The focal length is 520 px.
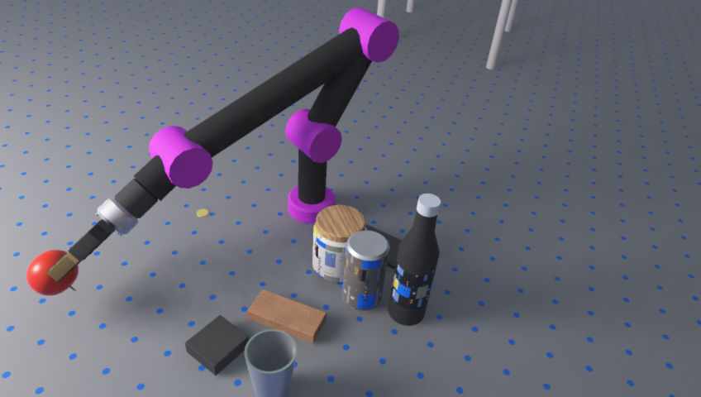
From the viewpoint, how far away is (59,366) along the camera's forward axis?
0.720 m

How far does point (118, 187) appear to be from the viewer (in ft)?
3.409

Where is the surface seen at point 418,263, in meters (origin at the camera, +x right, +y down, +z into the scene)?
(0.097, 0.092, 0.732)

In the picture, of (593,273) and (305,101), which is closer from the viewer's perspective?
(593,273)

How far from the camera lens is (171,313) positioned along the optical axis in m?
0.804

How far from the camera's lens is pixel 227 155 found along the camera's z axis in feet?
3.783

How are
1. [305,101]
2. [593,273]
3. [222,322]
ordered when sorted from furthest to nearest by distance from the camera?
[305,101] > [593,273] > [222,322]

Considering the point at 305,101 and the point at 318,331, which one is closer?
the point at 318,331

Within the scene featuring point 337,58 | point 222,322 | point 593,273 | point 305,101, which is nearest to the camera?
point 222,322

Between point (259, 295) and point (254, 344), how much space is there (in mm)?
149

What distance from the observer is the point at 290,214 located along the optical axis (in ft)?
3.289

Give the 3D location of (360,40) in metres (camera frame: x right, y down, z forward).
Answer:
(0.016, -0.259, 0.844)

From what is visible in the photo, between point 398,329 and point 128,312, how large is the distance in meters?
0.421

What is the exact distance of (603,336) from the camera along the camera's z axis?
32.62 inches

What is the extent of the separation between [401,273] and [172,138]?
39.8 centimetres

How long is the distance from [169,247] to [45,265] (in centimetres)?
22.9

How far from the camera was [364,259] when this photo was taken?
29.91 inches

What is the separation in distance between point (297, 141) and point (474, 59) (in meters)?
0.997

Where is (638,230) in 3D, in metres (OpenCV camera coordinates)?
(0.586, 0.065, 1.047)

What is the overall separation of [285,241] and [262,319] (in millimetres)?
190

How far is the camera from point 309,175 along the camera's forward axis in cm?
94.2

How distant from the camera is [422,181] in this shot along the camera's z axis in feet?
3.701
